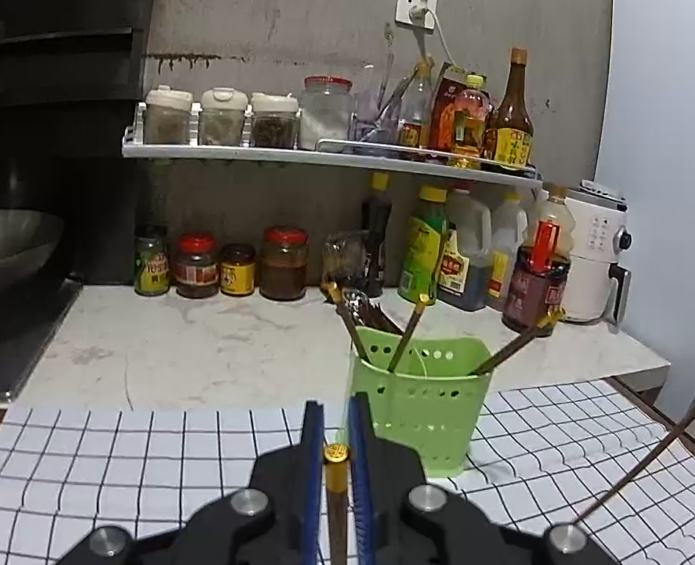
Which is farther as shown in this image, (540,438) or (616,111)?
(616,111)

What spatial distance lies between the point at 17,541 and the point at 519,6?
1252 mm

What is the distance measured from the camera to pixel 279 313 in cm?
80.9

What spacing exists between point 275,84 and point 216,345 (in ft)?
1.620

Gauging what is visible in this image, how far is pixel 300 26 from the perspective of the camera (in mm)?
765

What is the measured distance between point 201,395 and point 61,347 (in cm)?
26.0

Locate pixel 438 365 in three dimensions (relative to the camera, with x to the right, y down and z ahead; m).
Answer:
(0.102, 0.092, 0.491)

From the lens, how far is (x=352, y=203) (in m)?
0.909

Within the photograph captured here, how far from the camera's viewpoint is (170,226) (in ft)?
2.712

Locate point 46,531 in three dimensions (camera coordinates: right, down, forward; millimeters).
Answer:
(-260, 213, 283)

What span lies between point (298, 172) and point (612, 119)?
0.806m

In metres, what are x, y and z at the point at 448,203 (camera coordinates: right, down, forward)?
(0.210, -0.164, 0.914)

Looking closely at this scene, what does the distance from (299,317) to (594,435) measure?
529 mm

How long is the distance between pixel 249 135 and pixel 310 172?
163 millimetres

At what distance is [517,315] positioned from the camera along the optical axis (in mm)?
848

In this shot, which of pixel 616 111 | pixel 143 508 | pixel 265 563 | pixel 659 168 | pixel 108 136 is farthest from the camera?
pixel 616 111

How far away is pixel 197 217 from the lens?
0.837 metres

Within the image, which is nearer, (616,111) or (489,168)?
(489,168)

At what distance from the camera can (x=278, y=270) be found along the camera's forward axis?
2.761 feet

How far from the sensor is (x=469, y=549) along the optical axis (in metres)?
0.063

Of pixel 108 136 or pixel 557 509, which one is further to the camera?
pixel 108 136

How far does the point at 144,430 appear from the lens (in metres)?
0.449

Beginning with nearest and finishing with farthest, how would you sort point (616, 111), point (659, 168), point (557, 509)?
1. point (557, 509)
2. point (659, 168)
3. point (616, 111)
